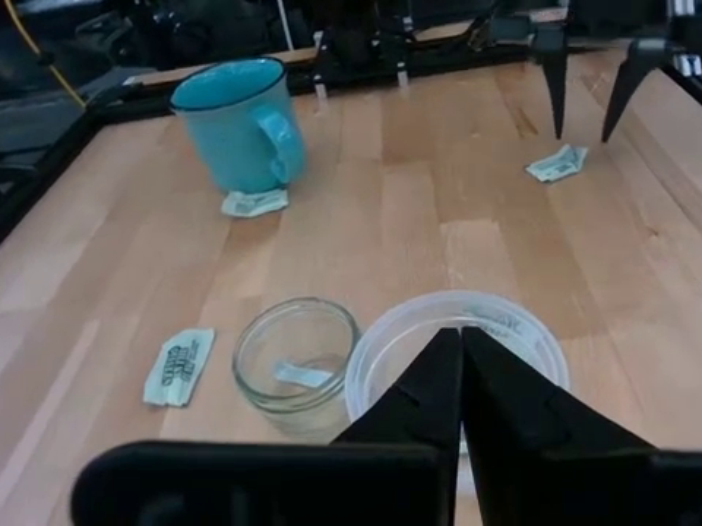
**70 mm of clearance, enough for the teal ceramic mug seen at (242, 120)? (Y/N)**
N

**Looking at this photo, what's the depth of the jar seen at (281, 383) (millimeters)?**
Maybe 292 mm.

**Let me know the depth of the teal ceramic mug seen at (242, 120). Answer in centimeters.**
40.2 cm from the camera.

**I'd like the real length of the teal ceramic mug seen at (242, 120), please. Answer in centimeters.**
I'd guess 13.0 cm.

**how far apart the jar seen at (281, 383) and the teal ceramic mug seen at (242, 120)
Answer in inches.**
roughly 9.2 in

